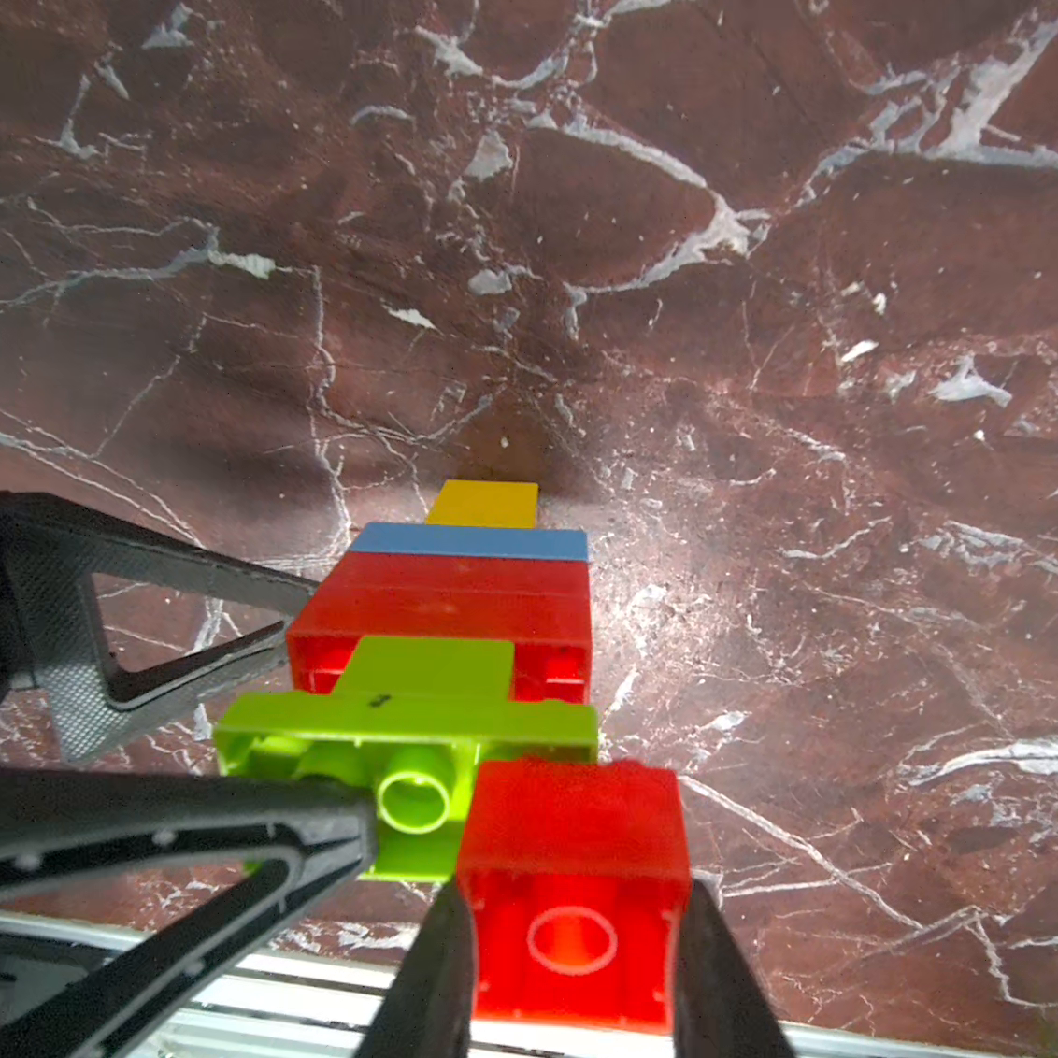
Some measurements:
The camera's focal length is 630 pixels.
required jaw opening for the small red brick - 3.2 centimetres.
the small red brick depth from viewpoint - 9.2 centimetres.
